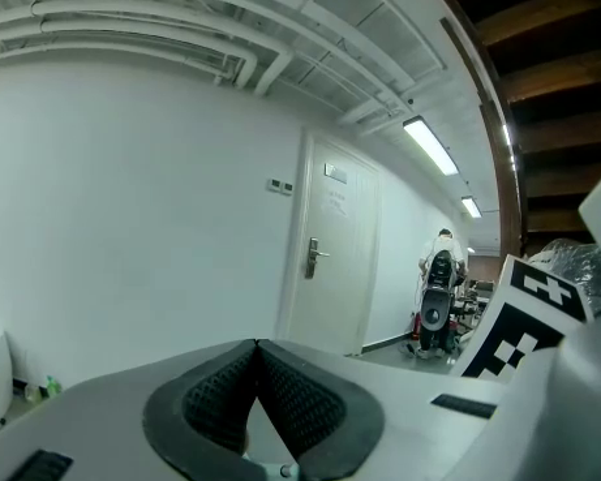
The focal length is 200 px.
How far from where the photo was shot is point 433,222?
3733 millimetres

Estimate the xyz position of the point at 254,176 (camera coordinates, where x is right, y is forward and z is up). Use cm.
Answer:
(-36.3, 155.9, 53.5)

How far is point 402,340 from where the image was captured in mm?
2978

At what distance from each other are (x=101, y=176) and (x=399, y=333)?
4025mm

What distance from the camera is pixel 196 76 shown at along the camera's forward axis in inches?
49.72

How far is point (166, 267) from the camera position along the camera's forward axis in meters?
1.133

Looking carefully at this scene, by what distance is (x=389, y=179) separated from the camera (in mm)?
2765

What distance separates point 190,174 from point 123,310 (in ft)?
3.630

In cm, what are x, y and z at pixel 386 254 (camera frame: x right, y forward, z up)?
(114.7, 261.9, -18.4)

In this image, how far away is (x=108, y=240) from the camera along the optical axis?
0.904 metres

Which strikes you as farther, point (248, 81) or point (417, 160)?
point (417, 160)

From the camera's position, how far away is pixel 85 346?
29.16 inches

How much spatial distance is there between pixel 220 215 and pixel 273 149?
0.784 metres

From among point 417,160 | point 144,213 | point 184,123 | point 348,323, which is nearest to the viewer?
point 144,213

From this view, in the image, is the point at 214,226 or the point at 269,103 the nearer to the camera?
the point at 214,226

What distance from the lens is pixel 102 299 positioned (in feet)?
2.807

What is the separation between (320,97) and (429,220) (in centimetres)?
301.7

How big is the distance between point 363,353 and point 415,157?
3.211m

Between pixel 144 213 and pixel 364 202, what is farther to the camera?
pixel 364 202

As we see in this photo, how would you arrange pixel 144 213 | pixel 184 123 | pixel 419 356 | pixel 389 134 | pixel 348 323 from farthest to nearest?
pixel 389 134, pixel 419 356, pixel 348 323, pixel 184 123, pixel 144 213

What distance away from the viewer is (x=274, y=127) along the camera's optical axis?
5.548 ft

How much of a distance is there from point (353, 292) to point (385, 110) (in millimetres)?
2082

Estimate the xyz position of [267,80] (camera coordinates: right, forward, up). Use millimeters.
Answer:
(-217, 1456, 1419)
